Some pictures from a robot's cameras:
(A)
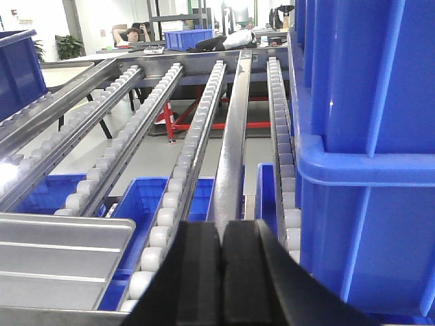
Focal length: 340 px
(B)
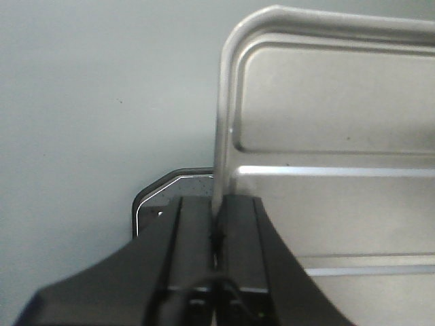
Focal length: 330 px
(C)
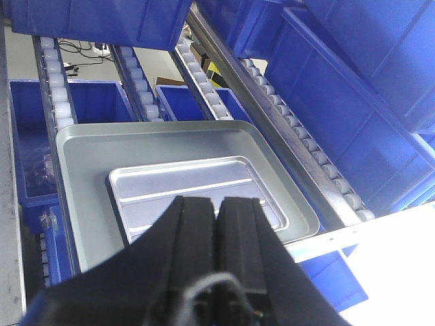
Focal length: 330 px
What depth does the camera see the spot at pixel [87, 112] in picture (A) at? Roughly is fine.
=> 33in, roughly.
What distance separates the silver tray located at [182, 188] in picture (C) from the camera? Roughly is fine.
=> Approximately 18in.
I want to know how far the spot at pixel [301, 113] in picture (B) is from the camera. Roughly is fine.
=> Roughly 5in from the viewpoint.
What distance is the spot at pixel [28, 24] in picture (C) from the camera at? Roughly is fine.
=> Maybe 22in.
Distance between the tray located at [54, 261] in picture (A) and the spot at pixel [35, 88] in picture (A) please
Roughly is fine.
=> The distance is about 25in.
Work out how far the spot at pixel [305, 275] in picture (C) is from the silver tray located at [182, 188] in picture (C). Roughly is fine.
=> Roughly 16in in a straight line.
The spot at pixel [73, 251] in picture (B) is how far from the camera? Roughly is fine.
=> Looks like 35in.
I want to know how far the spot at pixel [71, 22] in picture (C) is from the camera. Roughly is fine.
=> 23in from the camera.
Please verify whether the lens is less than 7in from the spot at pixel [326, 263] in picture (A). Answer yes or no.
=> no
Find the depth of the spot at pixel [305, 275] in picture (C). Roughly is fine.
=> 3in from the camera.
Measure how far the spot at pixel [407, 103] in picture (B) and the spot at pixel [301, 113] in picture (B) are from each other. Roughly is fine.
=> Around 2in, point to point.
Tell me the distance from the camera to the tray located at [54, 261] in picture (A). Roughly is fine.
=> That's 14in.
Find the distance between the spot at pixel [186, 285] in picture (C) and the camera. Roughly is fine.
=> Depth: 3in.
